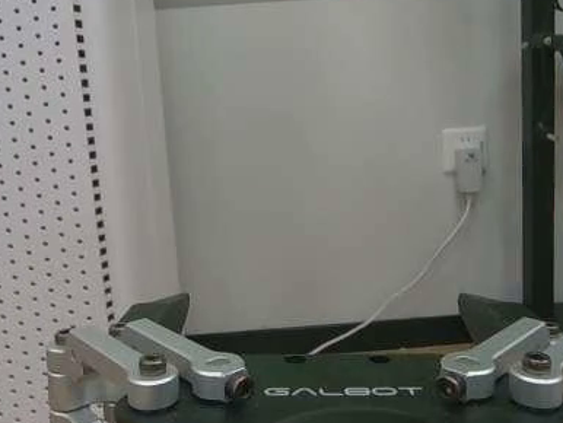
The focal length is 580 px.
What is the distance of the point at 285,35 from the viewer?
1.05 metres

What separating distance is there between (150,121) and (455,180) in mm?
622

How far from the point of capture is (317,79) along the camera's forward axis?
3.518ft

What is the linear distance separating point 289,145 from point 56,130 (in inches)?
23.32

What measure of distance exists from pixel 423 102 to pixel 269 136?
30.3cm

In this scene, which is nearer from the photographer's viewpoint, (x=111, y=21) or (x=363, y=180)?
(x=111, y=21)

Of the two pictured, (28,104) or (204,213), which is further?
(204,213)

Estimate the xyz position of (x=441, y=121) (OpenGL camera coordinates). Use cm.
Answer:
(30.8, 17.4, -109.2)

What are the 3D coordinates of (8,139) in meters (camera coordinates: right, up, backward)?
(-0.264, 0.070, -0.557)

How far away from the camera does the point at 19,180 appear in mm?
565

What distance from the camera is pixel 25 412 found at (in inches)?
23.99

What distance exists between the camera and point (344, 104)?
3.553ft

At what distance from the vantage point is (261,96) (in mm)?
1078

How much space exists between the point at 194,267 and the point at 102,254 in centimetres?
56.2

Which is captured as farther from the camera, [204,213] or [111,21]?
[204,213]

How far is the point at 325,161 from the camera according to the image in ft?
3.62

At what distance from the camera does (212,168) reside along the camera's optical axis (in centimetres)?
110.6

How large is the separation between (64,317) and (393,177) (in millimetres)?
702

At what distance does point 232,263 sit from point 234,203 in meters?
0.12

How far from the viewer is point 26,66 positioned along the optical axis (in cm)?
54.3

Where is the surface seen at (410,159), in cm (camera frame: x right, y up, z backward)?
(25.1, 10.1, -110.6)
